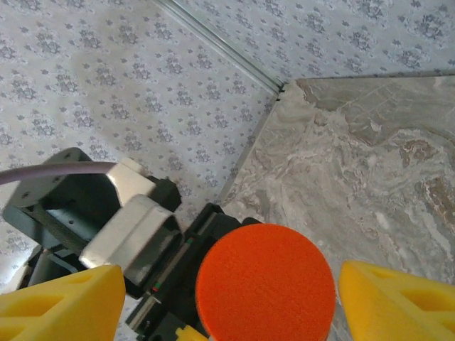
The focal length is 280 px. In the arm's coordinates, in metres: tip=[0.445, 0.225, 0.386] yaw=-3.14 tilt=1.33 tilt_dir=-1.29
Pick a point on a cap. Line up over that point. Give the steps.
Cap: pixel (265, 284)
Where the gripper would land: (252, 283)
Offset right in the image ≈ 0.002 m
Offset up in the image ≈ 0.000 m
Image right, in the arm's axes = (cos(yaw), sin(yaw)) = (cos(-3.14), sin(-3.14)) = (-1.000, -0.002)
Image up, in the arm's axes = (-sin(yaw), cos(yaw)) = (0.002, -1.000)
Move = offset right · image right + offset up · image up = 0.002 · (-1.000, -0.002) + 0.000 · (0.002, -1.000) = (-0.002, 0.000) m
Goal = tip + move = (0.445, 0.225) + (-0.002, 0.000) = (0.443, 0.225) m
Distance to move = √((-0.002)² + 0.000²) = 0.002 m
Already lined up (within 0.02 m)? 0.002 < 0.02, so yes
